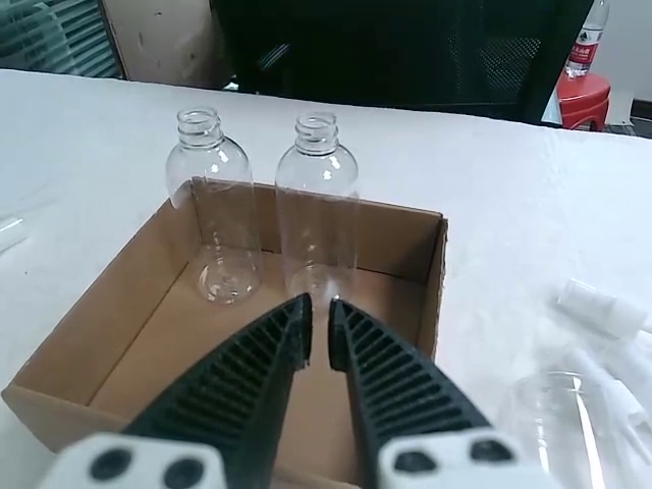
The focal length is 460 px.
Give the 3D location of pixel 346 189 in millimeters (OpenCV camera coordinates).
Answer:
(6, -28, 232)

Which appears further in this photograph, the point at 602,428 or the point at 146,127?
the point at 146,127

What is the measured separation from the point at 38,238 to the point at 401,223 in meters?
0.263

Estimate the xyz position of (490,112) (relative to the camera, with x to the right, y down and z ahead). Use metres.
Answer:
(0.224, -0.191, 0.665)

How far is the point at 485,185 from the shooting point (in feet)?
1.347

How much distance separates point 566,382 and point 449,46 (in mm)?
491

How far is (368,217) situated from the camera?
27.1cm

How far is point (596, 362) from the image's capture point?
0.873 ft

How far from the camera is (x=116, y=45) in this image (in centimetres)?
132.8

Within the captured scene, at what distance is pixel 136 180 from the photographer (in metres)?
0.406

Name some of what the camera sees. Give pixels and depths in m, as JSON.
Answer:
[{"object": "bottle", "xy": [569, 419], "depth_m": 0.234}]

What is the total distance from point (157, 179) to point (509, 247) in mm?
302

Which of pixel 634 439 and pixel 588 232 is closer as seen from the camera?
pixel 634 439

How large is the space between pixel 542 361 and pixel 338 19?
0.518 metres

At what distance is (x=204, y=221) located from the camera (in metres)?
0.245

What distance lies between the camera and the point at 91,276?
0.310 metres

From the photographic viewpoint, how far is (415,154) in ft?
1.478
